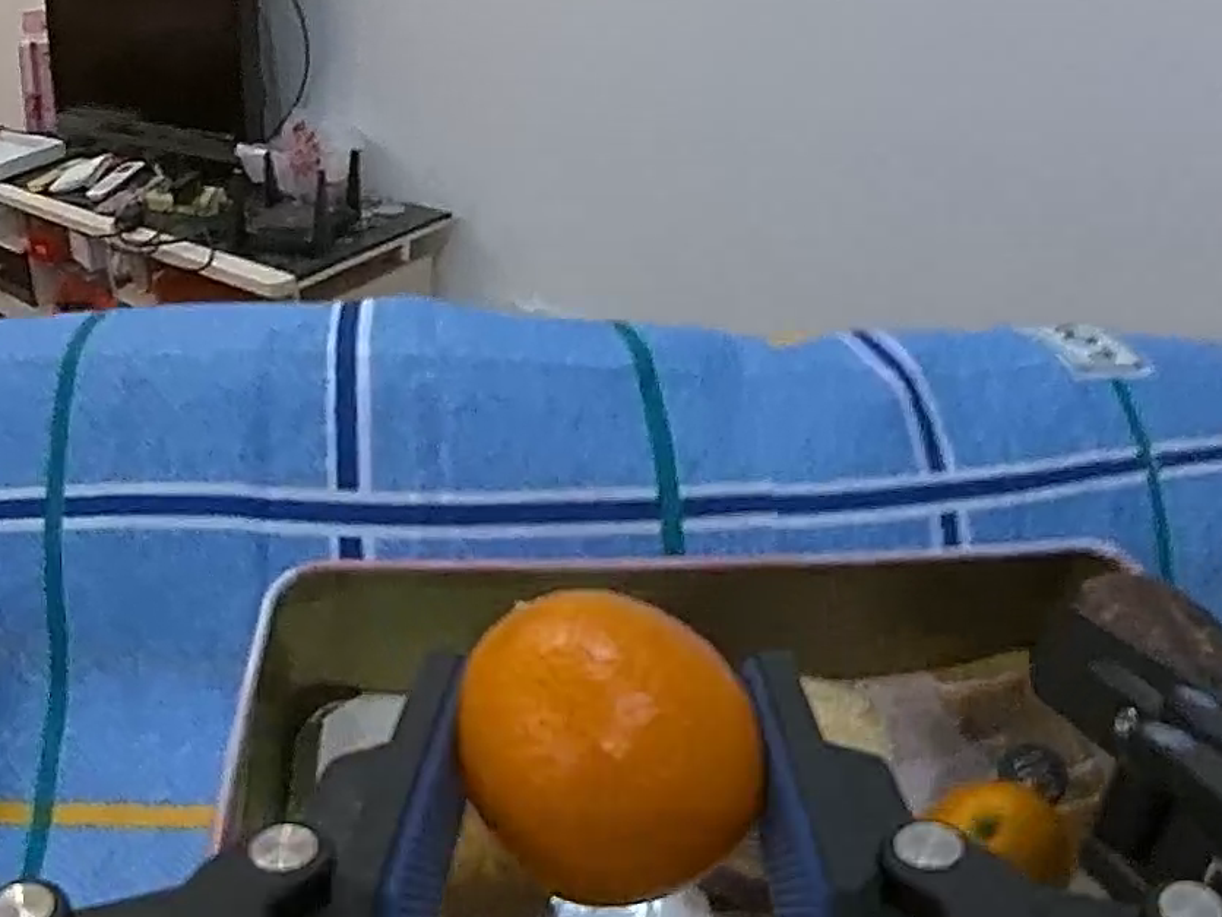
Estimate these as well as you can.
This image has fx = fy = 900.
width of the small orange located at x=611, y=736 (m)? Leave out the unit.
0.033
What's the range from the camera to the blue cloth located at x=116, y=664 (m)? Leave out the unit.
0.190
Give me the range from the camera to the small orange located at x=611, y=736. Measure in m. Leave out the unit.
0.092
